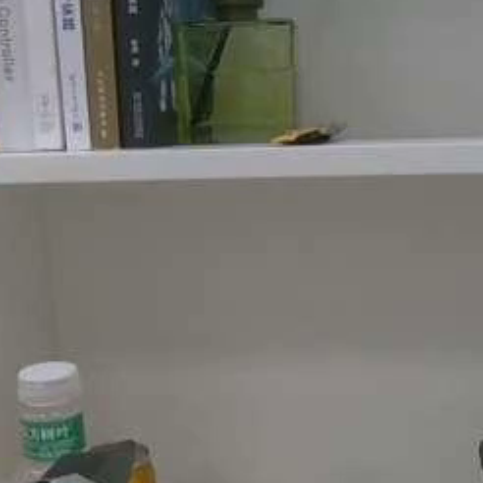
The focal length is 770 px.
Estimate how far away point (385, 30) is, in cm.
67.7
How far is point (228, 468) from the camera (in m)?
0.775
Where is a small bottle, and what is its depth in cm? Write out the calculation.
Position in the image: (238, 57)
Edge pixels: (177, 62), (295, 62)
Size in the image = 295 - 177 = 118 px
Actual size ≈ 8.8 cm
Distance = focal length · actual size / size in the image = 770 · 8.8 / 118 = 57.4 cm
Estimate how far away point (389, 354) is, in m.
0.734
